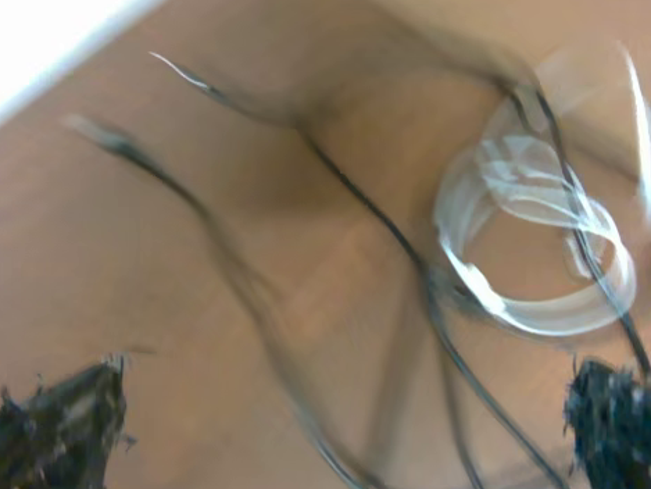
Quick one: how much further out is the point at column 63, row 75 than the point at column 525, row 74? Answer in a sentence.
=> The range offset of the point at column 63, row 75 beyond the point at column 525, row 74 is 0.07 meters.
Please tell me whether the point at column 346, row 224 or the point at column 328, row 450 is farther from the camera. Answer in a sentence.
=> Of the point at column 346, row 224 and the point at column 328, row 450, the more remote from the camera is the point at column 346, row 224.
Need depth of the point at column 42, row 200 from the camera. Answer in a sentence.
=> The camera sees the point at column 42, row 200 at a depth of 0.39 meters.
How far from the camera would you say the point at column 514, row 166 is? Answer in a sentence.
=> In camera coordinates, the point at column 514, row 166 has a depth of 0.34 meters.
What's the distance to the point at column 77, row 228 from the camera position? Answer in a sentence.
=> The point at column 77, row 228 is at a depth of 0.37 meters.
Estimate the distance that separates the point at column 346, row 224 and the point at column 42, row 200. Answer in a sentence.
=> The real-world distance between the point at column 346, row 224 and the point at column 42, row 200 is approximately 0.26 meters.
